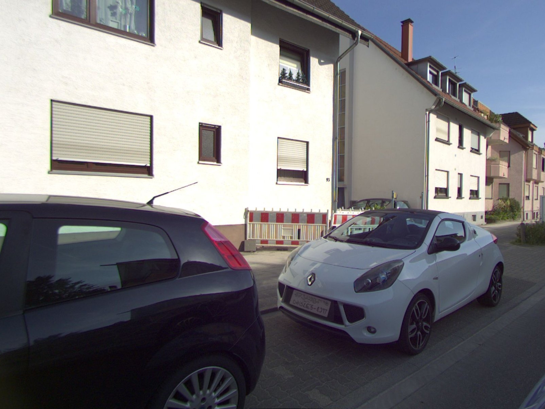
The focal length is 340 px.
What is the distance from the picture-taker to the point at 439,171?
651 inches

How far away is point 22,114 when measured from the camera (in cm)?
620

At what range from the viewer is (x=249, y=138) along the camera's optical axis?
30.2 feet

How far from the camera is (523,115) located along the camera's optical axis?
3304cm

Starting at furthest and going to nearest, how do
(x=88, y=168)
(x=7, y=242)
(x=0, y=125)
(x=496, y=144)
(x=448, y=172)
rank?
(x=496, y=144), (x=448, y=172), (x=88, y=168), (x=0, y=125), (x=7, y=242)

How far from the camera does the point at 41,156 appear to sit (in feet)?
20.9

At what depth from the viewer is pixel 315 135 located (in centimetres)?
1050

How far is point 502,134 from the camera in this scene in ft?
82.2

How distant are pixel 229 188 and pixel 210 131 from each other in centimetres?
142

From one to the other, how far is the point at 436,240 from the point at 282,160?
604 cm

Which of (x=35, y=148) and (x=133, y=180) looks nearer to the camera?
(x=35, y=148)

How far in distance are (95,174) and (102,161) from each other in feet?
1.08

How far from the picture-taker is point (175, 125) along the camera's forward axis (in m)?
7.76

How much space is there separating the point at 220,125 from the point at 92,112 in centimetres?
276

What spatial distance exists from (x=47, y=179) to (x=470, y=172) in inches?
804

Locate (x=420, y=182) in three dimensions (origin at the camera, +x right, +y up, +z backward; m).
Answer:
(6.93, 0.97, -15.49)

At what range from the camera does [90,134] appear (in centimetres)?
681

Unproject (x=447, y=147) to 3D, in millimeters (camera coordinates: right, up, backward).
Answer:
(8982, 2830, -16894)

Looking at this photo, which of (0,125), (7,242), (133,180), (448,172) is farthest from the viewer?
(448,172)

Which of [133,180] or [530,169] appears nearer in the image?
[133,180]

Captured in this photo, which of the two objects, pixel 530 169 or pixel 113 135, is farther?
pixel 530 169

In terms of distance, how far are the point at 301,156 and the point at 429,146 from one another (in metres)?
8.12

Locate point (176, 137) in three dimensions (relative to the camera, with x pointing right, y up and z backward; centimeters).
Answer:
(-216, 146, -781)
